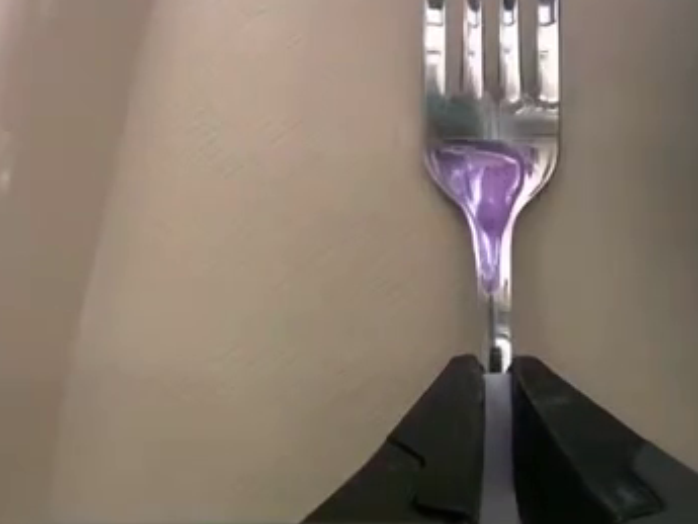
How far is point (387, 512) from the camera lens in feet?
0.196

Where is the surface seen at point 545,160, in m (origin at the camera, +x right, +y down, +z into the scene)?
(0.036, -0.018, 0.117)

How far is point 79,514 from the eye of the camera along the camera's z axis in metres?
0.127

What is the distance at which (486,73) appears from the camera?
0.125m

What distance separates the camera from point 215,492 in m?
0.121

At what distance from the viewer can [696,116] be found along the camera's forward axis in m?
0.117

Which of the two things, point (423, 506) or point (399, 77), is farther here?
point (399, 77)

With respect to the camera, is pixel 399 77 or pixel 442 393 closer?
pixel 442 393

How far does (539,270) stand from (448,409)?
0.045 meters

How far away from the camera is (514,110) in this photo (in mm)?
121

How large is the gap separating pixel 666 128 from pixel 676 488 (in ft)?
0.263

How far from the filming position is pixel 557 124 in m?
0.119

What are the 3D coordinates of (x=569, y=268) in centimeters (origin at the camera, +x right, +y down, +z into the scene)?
(4.0, 0.1, 11.6)

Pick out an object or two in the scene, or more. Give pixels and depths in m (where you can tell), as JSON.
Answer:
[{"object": "silver fork", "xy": [492, 120], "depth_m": 0.121}, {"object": "tray floor", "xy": [270, 225]}]

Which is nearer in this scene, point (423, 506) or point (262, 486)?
point (423, 506)

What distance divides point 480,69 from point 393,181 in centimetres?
2.7

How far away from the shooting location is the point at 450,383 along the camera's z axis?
9.1 centimetres

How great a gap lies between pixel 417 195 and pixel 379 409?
0.041 metres
